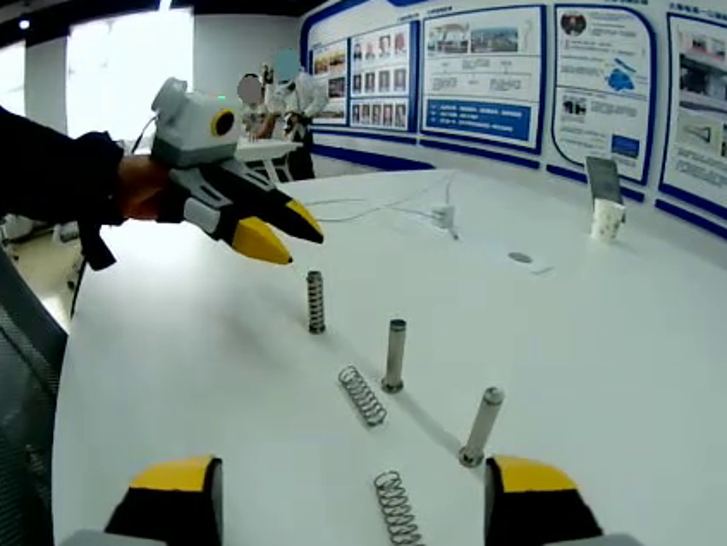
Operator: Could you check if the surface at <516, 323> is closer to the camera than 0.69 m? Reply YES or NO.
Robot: YES
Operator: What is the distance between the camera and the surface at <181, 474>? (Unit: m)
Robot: Roughly 0.078 m
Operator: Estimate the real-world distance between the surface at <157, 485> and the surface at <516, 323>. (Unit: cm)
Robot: Roughly 34.7 cm
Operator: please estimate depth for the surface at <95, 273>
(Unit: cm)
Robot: Roughly 43.2 cm
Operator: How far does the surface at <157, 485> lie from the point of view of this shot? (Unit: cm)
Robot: Roughly 7.1 cm
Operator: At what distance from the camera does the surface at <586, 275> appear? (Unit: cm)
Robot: Roughly 46.9 cm
